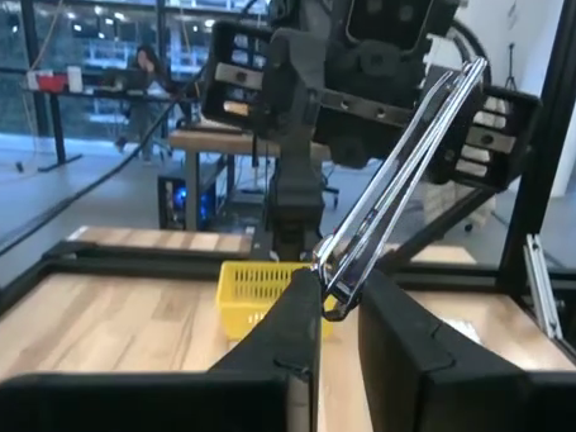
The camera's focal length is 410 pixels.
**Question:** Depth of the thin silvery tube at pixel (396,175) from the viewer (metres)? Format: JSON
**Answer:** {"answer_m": 0.103}

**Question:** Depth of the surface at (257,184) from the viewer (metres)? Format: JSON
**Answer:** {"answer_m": 3.169}

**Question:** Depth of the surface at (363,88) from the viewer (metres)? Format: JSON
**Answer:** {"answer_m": 0.231}

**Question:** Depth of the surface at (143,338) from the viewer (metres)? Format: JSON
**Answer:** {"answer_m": 0.502}

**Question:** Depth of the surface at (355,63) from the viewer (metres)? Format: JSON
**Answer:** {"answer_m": 0.233}

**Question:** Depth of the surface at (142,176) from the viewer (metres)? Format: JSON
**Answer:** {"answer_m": 3.975}

